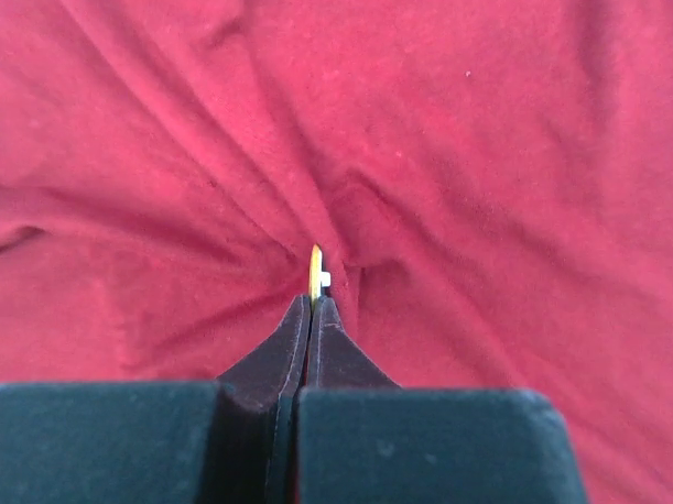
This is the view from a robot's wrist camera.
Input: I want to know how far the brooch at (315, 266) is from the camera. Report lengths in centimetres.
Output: 15.8 centimetres
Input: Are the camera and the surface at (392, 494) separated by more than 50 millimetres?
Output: no
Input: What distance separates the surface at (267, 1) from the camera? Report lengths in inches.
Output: 6.5 inches
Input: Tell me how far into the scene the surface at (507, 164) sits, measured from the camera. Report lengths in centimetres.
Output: 17.6 centimetres
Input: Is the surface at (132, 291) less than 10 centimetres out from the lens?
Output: no
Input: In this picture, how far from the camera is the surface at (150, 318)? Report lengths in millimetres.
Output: 186 millimetres
